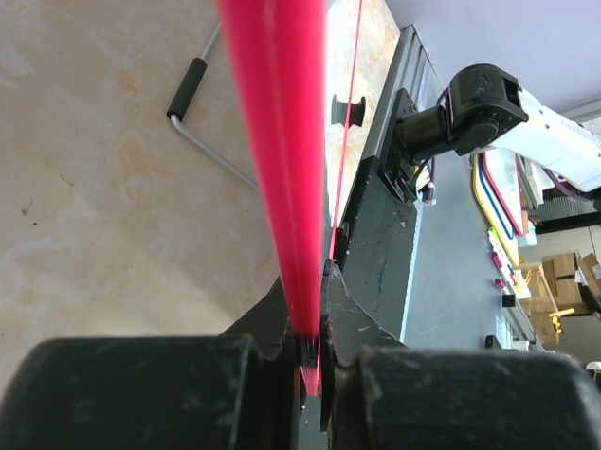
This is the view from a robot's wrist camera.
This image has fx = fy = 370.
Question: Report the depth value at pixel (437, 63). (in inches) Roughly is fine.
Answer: Maybe 29 inches.

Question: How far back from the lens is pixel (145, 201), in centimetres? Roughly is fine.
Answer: About 21 centimetres from the camera.

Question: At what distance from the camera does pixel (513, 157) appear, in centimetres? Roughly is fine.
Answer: Around 109 centimetres.

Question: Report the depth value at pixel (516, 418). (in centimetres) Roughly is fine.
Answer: Roughly 3 centimetres.

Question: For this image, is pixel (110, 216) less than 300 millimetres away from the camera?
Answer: yes

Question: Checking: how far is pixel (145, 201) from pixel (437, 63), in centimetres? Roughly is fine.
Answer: Somewhere around 72 centimetres.

